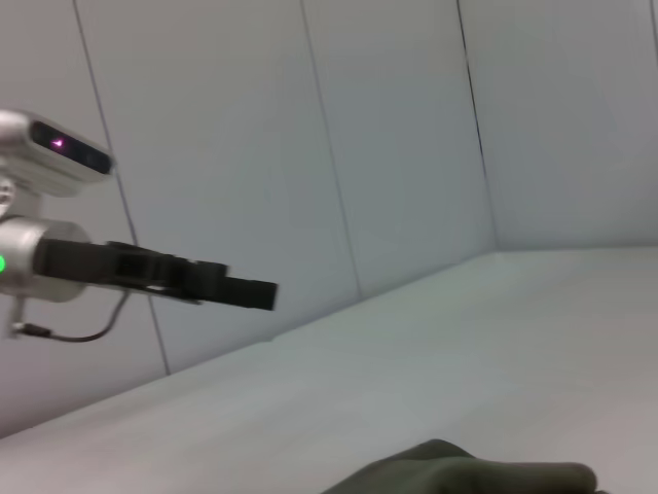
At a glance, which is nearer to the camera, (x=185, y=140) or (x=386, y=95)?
(x=185, y=140)

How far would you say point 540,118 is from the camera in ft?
3.916

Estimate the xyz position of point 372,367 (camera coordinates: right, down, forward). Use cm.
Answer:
(4.6, 14.2, 75.0)

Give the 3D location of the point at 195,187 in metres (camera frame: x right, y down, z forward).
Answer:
(-0.213, -0.095, 0.958)

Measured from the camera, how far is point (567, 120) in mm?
1149

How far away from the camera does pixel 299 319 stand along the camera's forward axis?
42.09 inches

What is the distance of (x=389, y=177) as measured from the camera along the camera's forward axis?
118.9 cm

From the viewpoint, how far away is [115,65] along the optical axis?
35.05 inches

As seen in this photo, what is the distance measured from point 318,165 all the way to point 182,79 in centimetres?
27.1

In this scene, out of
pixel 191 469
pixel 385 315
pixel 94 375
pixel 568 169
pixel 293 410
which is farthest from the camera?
pixel 568 169

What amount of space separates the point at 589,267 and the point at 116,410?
0.760 meters

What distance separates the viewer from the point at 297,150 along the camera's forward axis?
1.069 metres

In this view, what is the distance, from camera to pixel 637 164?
1.068 m

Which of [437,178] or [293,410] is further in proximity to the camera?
[437,178]

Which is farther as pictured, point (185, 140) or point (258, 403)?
point (185, 140)

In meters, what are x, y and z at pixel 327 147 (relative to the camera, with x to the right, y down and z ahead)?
(-0.013, -0.181, 1.105)

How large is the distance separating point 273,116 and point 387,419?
611 mm

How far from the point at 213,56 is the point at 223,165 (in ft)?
0.556

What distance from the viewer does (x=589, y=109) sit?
3.643ft

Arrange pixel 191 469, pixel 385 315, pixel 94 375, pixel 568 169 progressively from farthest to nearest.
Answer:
pixel 568 169 > pixel 385 315 > pixel 94 375 > pixel 191 469

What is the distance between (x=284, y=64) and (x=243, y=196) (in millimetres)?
240

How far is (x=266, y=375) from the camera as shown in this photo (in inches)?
31.95

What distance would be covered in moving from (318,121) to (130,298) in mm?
442
